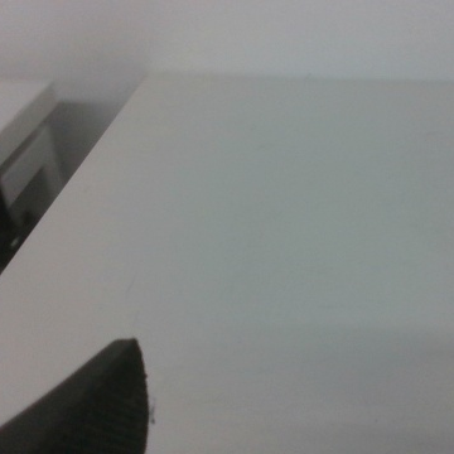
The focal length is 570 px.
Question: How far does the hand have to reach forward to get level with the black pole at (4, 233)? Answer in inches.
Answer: 12.4 inches

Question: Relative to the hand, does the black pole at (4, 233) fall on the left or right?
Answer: Left

